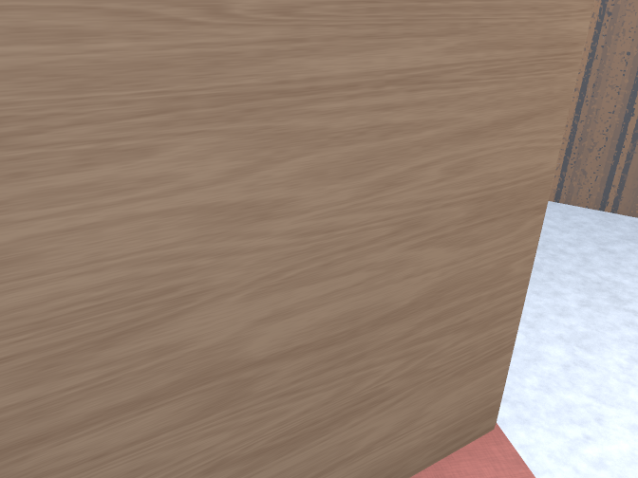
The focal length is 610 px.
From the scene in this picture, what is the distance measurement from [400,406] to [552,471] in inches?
49.23

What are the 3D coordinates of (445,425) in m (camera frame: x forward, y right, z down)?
(0.645, 0.132, 0.195)

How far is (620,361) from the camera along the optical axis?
2.09 m

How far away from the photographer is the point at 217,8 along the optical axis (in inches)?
12.80

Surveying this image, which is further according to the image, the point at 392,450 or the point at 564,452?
the point at 564,452

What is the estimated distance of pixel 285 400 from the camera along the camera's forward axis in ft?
1.57

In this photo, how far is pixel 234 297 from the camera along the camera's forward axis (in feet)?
1.34

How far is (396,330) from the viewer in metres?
0.53

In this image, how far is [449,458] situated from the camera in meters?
0.67

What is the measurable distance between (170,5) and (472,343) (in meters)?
0.44

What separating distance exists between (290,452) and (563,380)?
169.2 centimetres

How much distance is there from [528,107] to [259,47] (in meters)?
0.27

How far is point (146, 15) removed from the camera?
304 mm

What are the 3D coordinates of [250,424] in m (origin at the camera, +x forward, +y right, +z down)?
(0.465, -0.052, 0.141)

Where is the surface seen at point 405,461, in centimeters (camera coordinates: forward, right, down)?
(62.5, 8.8, 22.5)

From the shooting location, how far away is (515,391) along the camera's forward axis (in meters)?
1.91

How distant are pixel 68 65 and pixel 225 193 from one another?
0.383 ft

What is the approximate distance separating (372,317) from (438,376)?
0.14 meters

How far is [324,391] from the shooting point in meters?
0.50

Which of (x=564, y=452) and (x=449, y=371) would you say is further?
(x=564, y=452)
